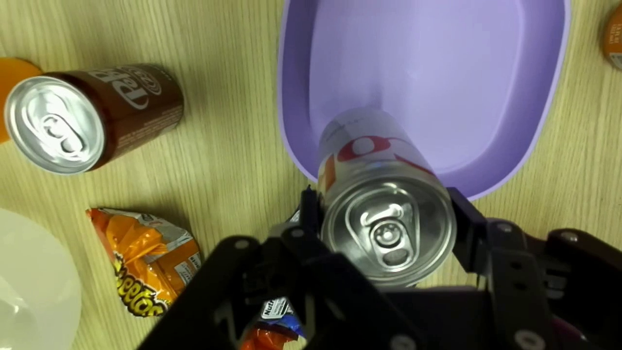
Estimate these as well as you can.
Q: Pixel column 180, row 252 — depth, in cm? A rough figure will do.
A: 31 cm.
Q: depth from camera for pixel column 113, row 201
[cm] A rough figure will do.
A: Maybe 32 cm.
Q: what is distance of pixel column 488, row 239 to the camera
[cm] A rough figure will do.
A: Maybe 11 cm.
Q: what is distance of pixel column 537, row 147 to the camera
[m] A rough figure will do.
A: I'd estimate 0.28 m.
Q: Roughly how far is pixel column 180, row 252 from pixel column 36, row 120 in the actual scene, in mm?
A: My estimate is 155 mm.
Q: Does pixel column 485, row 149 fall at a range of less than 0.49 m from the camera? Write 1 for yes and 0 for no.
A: 1
